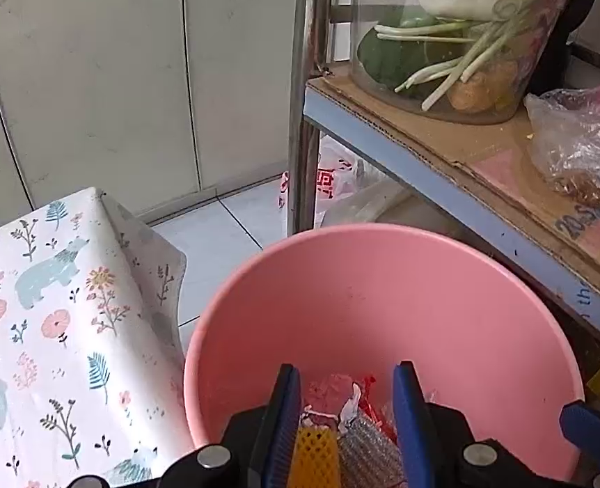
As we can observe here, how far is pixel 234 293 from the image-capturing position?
253mm

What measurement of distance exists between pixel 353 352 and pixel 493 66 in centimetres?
28.2

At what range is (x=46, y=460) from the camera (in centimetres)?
17.8

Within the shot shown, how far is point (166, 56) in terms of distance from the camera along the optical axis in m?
0.78

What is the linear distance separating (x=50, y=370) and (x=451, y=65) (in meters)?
0.38

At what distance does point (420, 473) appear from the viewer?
0.247ft

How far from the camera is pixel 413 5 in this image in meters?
0.33

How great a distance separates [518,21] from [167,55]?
69.4 centimetres

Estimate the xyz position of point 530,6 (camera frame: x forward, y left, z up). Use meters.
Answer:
(0.285, -0.186, 0.205)

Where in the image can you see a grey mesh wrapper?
(371, 458)

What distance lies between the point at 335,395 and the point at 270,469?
279mm

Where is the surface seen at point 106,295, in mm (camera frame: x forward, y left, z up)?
(251, 123, -31)

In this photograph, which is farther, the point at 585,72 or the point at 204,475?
the point at 585,72

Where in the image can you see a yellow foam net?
(312, 470)

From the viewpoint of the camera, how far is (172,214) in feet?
3.47

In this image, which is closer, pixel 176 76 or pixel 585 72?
pixel 585 72

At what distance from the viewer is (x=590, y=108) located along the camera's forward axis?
293 millimetres

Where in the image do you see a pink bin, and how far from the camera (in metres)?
(388, 296), 0.327 metres

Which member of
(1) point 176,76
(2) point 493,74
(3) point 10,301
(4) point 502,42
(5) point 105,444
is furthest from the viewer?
(1) point 176,76

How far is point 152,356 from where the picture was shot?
23.0cm
